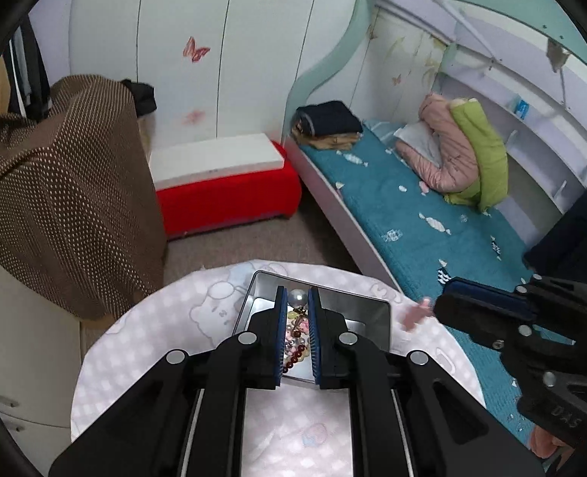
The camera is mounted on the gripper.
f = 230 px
What is the depth value of the spot at pixel 386,158? (Unit: meters) Answer in JSON. Answer: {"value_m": 1.159}
Estimate the true distance between the spot at pixel 323,291 and the spot at pixel 307,232. (Unit: meters) Answer in JSON. Answer: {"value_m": 1.084}
What's the depth of the spot at pixel 425,303 in this frame? (Unit: meters) Answer in JSON. Answer: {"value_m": 0.250}
Which is closer to the camera if you compare the spot at pixel 323,291 and the spot at pixel 474,208? Answer in JSON. Answer: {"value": "spot at pixel 323,291"}
depth of the spot at pixel 341,233
(Unit: meters) Answer in JSON. Answer: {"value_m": 0.946}
Need depth of the spot at pixel 484,140 from the camera. (Unit: meters) Answer in JSON. Answer: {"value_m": 0.813}
If I drew a straight line from the spot at pixel 425,303 to the spot at pixel 341,233, how long would it be? (Unit: meters) Answer in JSON. Answer: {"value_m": 0.704}
